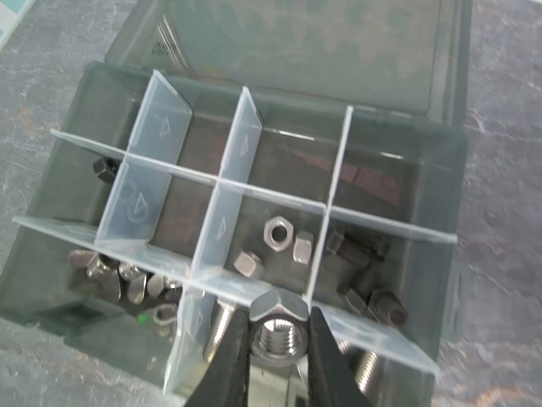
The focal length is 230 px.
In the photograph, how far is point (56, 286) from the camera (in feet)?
0.71

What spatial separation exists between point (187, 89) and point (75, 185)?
5.04 inches

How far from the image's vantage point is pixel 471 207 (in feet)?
0.57

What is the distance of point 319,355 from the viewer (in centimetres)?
6.9

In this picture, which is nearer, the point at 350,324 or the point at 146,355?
the point at 350,324

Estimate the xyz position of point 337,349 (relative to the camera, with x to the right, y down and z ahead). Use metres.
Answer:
(0.021, 0.042, 0.071)

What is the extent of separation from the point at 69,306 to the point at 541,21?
461 mm

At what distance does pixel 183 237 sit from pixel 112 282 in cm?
6.9

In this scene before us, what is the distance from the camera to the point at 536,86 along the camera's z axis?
0.18 metres

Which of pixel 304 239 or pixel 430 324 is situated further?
pixel 304 239

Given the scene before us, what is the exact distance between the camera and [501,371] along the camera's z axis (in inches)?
6.23

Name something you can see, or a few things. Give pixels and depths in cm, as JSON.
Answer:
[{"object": "silver hex nut", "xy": [279, 340], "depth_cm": 9.1}, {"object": "dark grey organizer box", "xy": [47, 253], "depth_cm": 20.3}, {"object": "containers", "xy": [241, 140], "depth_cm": 17.1}]

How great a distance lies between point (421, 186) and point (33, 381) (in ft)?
1.22

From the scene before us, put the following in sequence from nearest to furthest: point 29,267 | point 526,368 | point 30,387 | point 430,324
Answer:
point 430,324 < point 526,368 < point 29,267 < point 30,387

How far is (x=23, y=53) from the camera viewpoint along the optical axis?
0.925ft

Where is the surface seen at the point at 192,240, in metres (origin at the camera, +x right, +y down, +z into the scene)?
(-0.070, 0.030, 0.208)

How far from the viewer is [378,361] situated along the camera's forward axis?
158mm

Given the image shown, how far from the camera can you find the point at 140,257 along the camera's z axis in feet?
0.53
